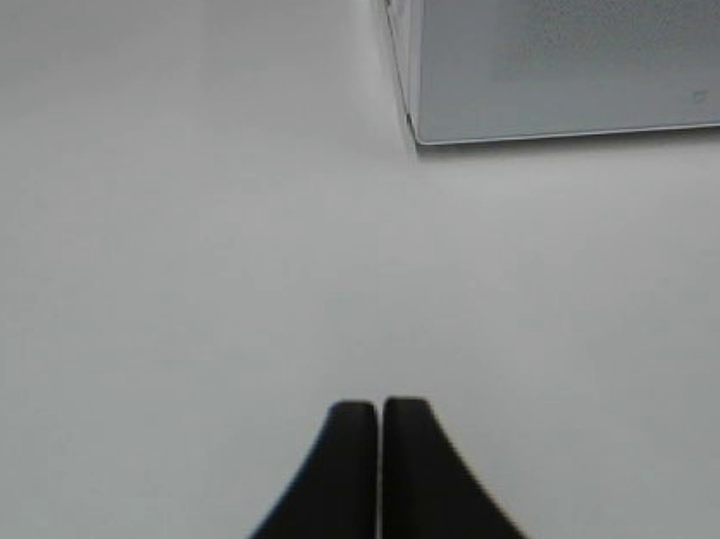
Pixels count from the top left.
For this image, determine the depth of the spot at column 209, row 310.
A. 66.0 cm
B. 26.9 cm
C. 17.2 cm
D. 42.2 cm
D
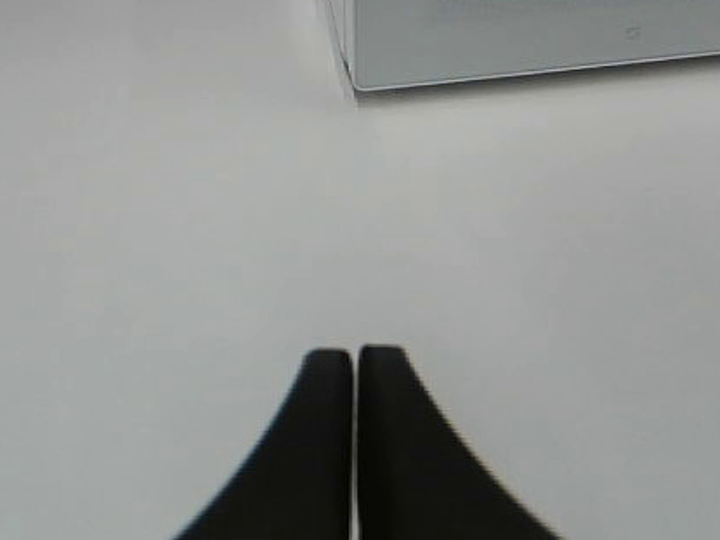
For this image, determine the depth of the spot at column 94, row 337.
A. 14.3 cm
B. 24.5 cm
C. 41.9 cm
D. 8.3 cm
C
